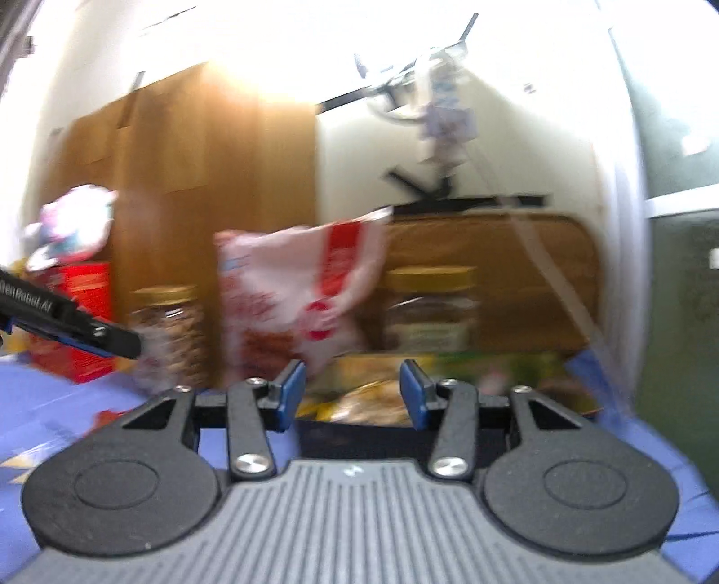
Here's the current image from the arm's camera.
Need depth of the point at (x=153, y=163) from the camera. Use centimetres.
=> 48.7 cm
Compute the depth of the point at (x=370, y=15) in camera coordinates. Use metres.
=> 0.406 m
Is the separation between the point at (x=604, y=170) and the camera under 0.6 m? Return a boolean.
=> true
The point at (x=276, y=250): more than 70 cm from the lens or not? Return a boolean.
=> false
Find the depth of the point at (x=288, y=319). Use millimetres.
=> 363 mm
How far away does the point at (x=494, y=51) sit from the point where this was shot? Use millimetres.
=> 382 mm
